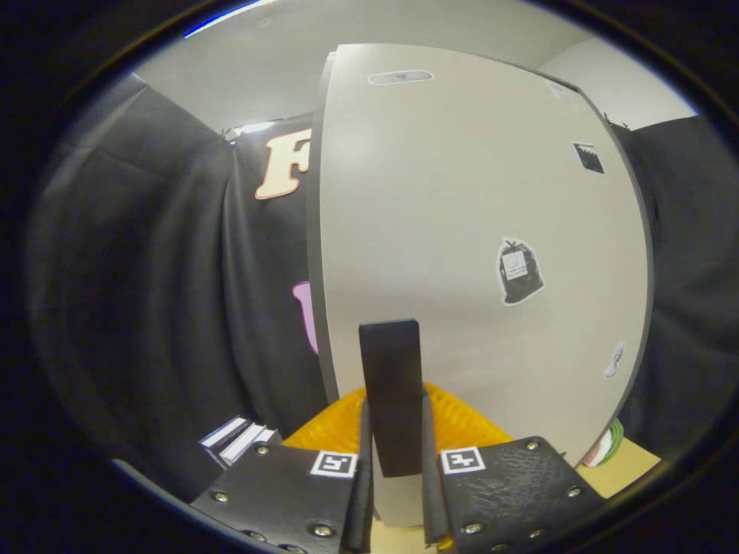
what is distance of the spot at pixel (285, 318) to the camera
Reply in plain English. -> The z-distance from the camera to the spot at pixel (285, 318) is 67.2 centimeters.
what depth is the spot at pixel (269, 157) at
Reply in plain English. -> From the lens, the spot at pixel (269, 157) is about 76.0 centimeters away.
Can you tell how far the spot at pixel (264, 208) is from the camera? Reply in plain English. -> Measured from the camera, the spot at pixel (264, 208) is 72.2 centimeters away.
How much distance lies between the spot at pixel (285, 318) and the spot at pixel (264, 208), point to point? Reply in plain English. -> As the crow flies, the spot at pixel (285, 318) to the spot at pixel (264, 208) is 38.9 centimeters.
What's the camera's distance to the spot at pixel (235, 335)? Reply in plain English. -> The spot at pixel (235, 335) sits 67.3 centimeters from the camera.
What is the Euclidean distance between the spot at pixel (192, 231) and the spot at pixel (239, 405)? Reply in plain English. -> The direct distance between the spot at pixel (192, 231) and the spot at pixel (239, 405) works out to 63.5 centimeters.
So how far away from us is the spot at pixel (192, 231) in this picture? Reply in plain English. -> Along the camera's viewing axis, the spot at pixel (192, 231) is 63.1 centimeters out.
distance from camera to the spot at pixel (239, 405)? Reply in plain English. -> The distance from the camera to the spot at pixel (239, 405) comes out to 62.6 centimeters.
